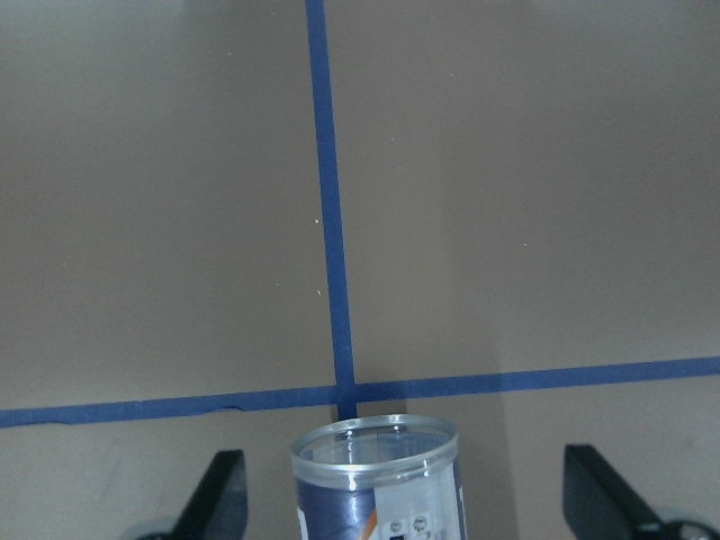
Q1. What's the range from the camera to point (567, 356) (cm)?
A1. 28.4 cm

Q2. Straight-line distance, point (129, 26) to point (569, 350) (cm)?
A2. 30.2 cm

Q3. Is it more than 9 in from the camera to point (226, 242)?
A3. yep

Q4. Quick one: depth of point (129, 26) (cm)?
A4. 29.0 cm

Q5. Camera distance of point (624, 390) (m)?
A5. 0.283 m

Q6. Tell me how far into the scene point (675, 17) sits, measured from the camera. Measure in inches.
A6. 11.8 in

